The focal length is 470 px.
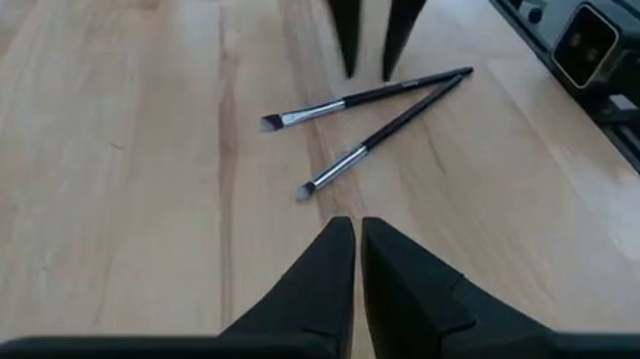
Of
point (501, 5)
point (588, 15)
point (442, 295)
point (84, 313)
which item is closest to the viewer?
point (442, 295)

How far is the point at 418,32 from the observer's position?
372 millimetres

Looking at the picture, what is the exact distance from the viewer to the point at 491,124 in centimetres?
29.9

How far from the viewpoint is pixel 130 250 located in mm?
214

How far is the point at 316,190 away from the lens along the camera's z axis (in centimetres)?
24.8

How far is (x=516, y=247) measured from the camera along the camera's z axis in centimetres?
23.5

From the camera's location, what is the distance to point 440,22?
0.39 metres

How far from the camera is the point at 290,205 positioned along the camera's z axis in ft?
0.79

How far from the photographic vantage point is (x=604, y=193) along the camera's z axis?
26.6 centimetres

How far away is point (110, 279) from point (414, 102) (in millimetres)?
206

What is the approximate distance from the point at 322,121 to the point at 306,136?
0.02m

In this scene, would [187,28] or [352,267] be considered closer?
[352,267]

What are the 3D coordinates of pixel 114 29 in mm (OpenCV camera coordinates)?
(-152, -111, 339)

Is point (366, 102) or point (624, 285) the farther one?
point (366, 102)

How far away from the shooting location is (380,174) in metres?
0.26

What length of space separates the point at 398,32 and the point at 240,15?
0.15 m

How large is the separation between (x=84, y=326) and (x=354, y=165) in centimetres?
15.1

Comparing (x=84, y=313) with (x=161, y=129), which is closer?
(x=84, y=313)

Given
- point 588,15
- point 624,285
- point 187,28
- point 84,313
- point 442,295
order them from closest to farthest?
point 442,295
point 84,313
point 624,285
point 588,15
point 187,28

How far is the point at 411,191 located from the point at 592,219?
0.313 ft

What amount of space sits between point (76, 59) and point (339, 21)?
0.589ft

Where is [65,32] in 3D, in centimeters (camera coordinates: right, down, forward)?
(-18.5, -10.6, 33.0)

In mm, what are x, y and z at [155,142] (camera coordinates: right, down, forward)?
(-92, -21, 262)
